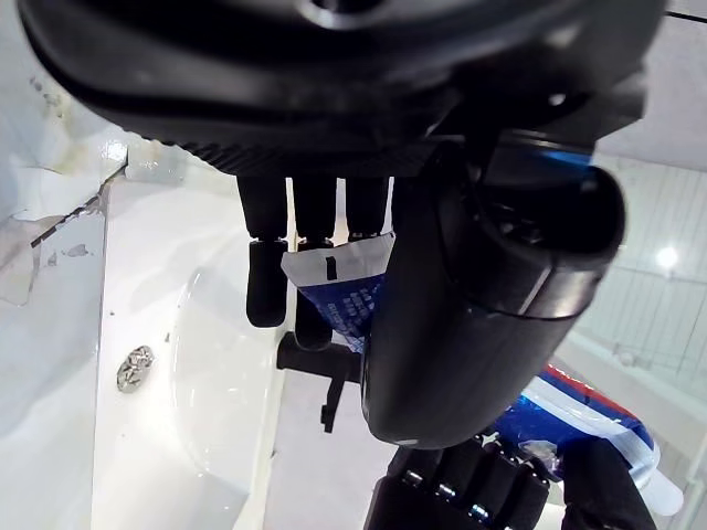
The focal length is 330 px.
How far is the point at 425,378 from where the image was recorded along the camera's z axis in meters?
0.062

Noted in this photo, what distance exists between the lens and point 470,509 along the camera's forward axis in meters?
0.192

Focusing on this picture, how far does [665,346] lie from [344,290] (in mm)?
1102

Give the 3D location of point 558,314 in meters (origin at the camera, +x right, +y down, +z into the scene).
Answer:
(0.026, 0.005, 0.048)

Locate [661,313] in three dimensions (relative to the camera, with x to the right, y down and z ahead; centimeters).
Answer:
(74.4, 8.3, 87.9)

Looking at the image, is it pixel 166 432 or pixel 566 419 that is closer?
pixel 566 419

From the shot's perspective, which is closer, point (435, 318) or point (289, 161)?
point (435, 318)

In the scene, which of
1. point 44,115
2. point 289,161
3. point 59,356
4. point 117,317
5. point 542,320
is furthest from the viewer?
point 117,317

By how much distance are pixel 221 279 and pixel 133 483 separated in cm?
26.8

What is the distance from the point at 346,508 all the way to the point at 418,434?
69.6 cm

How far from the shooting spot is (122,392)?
397mm

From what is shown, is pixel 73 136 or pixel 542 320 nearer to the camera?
pixel 542 320

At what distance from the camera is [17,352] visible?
5.50 inches

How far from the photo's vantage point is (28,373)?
0.146 meters

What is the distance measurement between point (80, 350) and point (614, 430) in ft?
0.796

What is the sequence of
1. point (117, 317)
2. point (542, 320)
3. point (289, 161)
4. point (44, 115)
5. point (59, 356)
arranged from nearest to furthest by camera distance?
1. point (542, 320)
2. point (289, 161)
3. point (44, 115)
4. point (59, 356)
5. point (117, 317)

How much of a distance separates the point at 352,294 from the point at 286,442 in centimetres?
62.0

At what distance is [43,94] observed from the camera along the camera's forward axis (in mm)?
135

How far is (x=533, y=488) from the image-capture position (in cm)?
19.1

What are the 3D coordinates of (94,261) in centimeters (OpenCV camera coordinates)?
(-13.7, -1.0, 17.1)

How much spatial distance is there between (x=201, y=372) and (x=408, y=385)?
507mm

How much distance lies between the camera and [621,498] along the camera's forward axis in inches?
4.69

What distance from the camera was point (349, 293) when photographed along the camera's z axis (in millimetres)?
112
